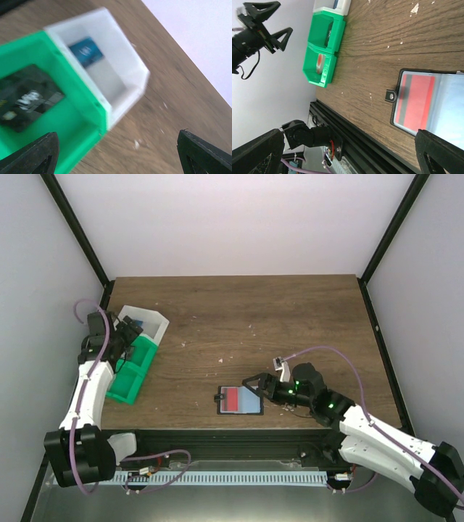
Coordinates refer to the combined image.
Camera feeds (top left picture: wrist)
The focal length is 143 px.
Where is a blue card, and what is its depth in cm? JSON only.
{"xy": [86, 52], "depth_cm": 29.2}
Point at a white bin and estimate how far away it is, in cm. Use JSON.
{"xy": [123, 68], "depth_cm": 30.2}
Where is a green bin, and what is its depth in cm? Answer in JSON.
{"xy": [72, 119], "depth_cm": 25.2}
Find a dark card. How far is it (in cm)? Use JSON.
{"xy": [29, 98], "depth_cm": 21.7}
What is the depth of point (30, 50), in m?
0.19
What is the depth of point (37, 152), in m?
0.07
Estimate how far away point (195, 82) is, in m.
0.49
